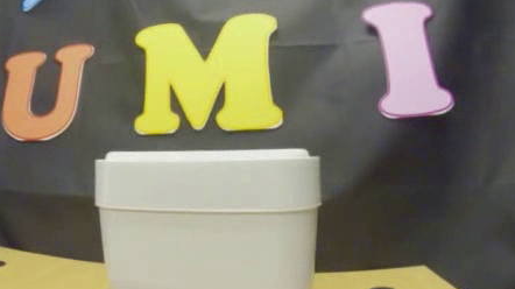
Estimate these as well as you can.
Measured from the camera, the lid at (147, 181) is 30.0 centimetres away.
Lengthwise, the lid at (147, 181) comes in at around 18.8 centimetres.
